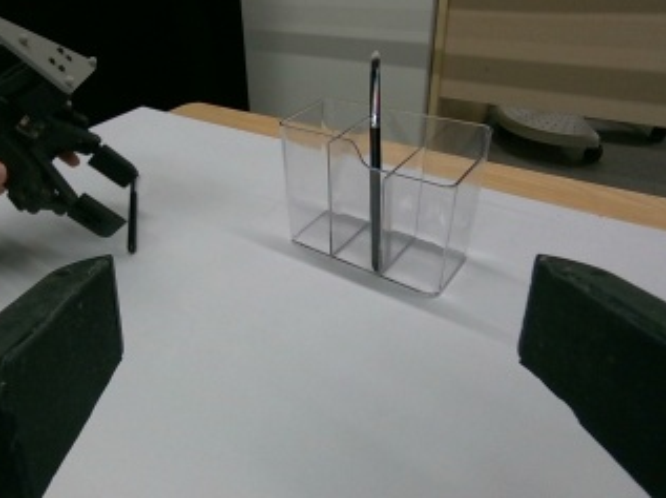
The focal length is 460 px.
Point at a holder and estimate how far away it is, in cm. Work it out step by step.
Position in the image: (435, 148)
Opposite edges: (361, 268), (388, 111)
Size in the image = √((388 − 361)² + (268 − 111)²) = 159 px
True size ≈ 11.5 cm
Depth = focal length × true size / size in the image = 460 × 11.5 / 159 = 33.3 cm
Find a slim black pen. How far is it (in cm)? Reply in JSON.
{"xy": [377, 59], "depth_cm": 31.6}
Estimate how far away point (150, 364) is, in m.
0.283
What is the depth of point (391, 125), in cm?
32.7
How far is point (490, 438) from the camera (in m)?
0.225
